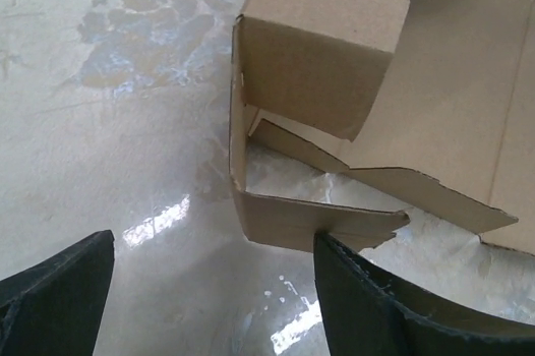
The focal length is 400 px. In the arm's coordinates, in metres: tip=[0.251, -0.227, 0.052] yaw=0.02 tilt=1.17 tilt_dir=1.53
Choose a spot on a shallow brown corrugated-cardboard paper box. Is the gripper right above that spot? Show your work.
Shallow brown corrugated-cardboard paper box: at (455, 138)
Where the gripper would land: (203, 257)
Gap right in the image ≈ 0.146 m
Gap up in the image ≈ 0.072 m
Image right, in the arm's axes = (cos(yaw), sin(yaw)) = (cos(0.02), sin(0.02)) = (1.000, 0.020)
Image up, in the arm's axes = (-sin(yaw), cos(yaw)) = (-0.020, 1.000)
Move = gap right * image right + gap up * image up = 0.146 * (1.000, 0.020) + 0.072 * (-0.020, 1.000) = (0.145, 0.075) m
Target = tip + move = (0.251, -0.227) + (0.145, 0.075) = (0.396, -0.152) m
Distance to move = sqrt(0.145^2 + 0.075^2) = 0.163 m
Lined up (within 0.02 m)? 0.163 >= 0.02, so no
